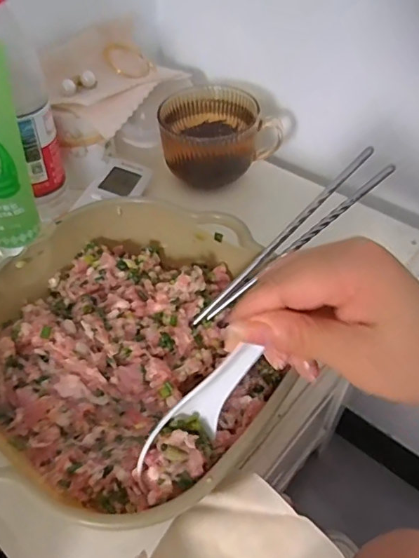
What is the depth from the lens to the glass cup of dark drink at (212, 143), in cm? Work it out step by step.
Edge pixels: (160, 137), (284, 137)
True size across the view ≈ 13.4 cm
Size in pixels = 284 − 160 = 124 px
Focal length ≈ 490 px
Distance = focal length × true size / size in pixels = 490 × 13.4 / 124 = 53.0 cm
